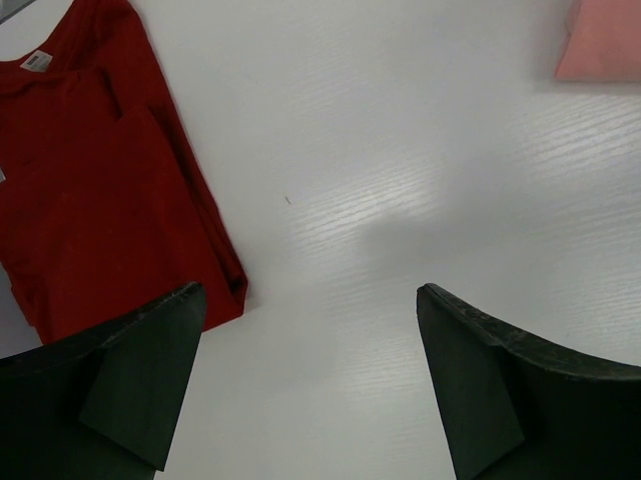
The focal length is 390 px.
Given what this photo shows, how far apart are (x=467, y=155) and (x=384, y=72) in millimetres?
81

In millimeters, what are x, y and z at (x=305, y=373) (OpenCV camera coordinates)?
(-14, 103, 316)

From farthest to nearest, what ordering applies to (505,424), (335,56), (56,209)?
(56,209) → (335,56) → (505,424)

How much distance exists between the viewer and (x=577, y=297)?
251mm

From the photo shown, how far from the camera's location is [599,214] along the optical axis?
0.242 metres

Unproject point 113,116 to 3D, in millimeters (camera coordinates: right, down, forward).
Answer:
(-174, -107, 322)

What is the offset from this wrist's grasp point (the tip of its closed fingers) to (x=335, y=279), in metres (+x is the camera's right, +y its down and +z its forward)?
(0.015, 0.010, 0.150)

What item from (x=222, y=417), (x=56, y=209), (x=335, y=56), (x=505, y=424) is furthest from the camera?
(x=222, y=417)

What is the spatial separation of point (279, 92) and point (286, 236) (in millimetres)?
109

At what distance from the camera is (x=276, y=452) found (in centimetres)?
33.4

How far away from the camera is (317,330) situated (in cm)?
30.9

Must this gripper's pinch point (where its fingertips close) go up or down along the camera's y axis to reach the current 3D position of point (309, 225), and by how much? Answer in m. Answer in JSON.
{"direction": "up", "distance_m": 0.032}

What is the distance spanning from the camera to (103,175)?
30.6 centimetres

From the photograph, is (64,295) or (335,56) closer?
(335,56)

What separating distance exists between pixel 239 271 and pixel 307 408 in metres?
0.125

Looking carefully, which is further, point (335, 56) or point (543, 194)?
point (335, 56)

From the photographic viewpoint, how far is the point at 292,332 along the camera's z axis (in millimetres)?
315

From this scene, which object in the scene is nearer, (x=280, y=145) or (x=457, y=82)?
(x=457, y=82)

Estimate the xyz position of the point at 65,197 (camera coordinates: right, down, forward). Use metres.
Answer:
(-0.208, -0.039, 0.313)

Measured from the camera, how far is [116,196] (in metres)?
0.308

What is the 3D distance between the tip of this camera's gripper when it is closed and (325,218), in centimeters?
15.1

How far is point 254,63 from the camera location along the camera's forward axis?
11.67 inches

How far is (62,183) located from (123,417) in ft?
0.937

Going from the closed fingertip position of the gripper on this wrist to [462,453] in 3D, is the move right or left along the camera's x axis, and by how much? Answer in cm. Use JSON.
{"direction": "right", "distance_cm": 4.3}

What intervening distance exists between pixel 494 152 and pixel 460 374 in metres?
0.195

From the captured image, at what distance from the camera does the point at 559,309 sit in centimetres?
25.5

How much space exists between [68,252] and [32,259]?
0.050m
